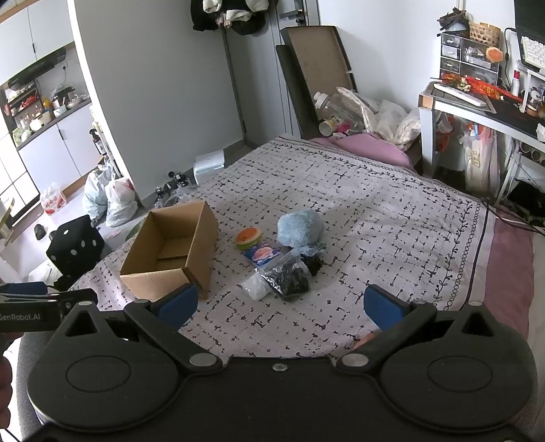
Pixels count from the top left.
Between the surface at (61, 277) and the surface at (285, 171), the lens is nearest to the surface at (285, 171).
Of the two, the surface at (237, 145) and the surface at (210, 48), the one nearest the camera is the surface at (210, 48).
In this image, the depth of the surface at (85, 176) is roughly 2.09 m.
